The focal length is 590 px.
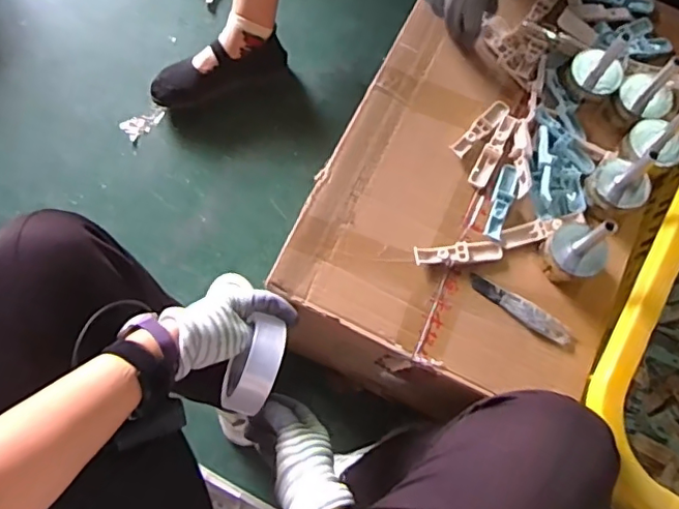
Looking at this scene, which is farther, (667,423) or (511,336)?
(667,423)

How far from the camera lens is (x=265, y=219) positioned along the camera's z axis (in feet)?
3.244

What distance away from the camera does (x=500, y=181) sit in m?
0.700

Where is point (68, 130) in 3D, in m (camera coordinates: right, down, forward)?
(-0.461, -0.211, 0.985)

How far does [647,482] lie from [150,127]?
2.840 feet

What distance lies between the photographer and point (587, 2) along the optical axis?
2.549 feet

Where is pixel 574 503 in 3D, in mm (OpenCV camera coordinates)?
(190, 201, 492)

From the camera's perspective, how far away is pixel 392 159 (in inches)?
27.40

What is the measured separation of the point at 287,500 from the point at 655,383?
1.932 feet

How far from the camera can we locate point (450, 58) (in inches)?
29.04

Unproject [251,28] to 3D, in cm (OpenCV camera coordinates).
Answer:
(-14.6, -37.3, 97.1)

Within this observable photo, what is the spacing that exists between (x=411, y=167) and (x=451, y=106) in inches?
3.76

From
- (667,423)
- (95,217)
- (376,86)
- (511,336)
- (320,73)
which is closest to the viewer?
(511,336)

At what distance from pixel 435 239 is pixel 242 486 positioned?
0.494m

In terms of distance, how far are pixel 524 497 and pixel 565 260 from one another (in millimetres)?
260

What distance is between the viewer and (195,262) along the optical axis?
0.976 m

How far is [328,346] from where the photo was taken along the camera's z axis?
76.7 cm

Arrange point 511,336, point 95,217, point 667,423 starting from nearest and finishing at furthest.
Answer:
point 511,336, point 667,423, point 95,217

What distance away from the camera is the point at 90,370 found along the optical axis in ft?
1.579

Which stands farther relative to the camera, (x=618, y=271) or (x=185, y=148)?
(x=185, y=148)

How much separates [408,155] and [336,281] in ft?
0.576

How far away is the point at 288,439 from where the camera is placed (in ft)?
1.934

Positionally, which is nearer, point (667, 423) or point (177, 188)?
point (667, 423)
